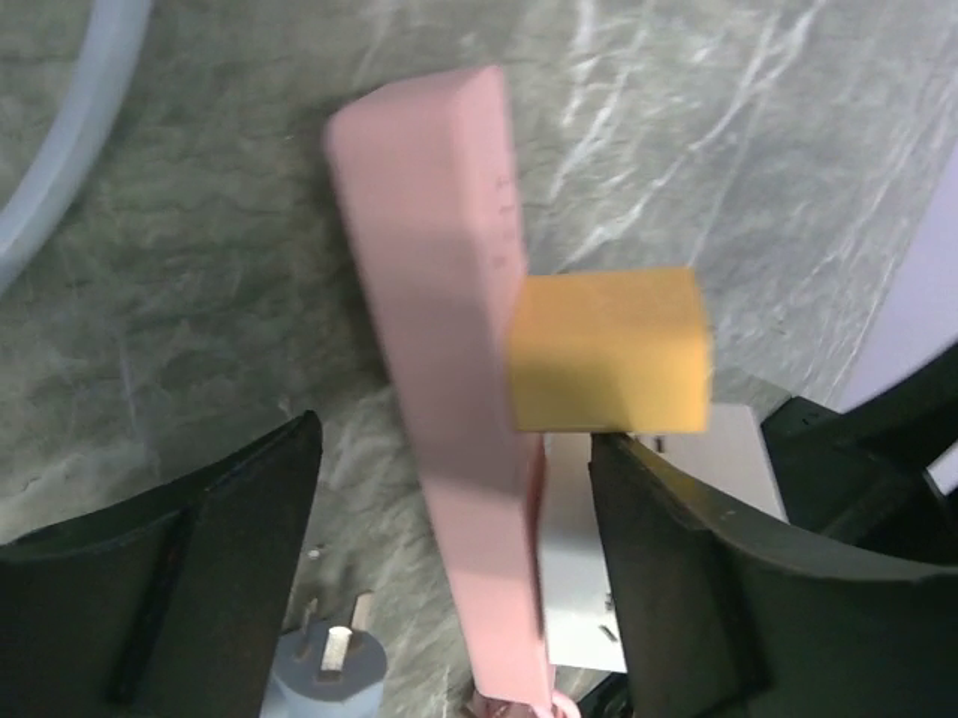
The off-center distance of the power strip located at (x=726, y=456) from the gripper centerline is 7.2 cm right.
